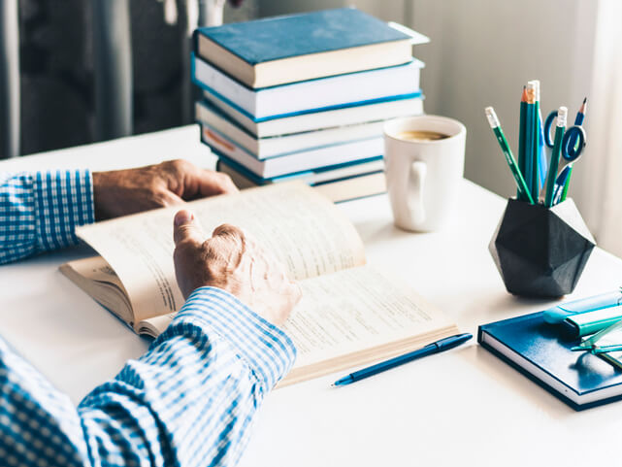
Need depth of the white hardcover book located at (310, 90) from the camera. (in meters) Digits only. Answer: 1.105
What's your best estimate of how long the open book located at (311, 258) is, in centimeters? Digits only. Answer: 29.1
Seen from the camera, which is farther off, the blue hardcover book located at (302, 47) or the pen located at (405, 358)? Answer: blue hardcover book
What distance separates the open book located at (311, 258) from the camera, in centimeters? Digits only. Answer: 98.8
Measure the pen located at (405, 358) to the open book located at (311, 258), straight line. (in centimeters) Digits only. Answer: 13.9
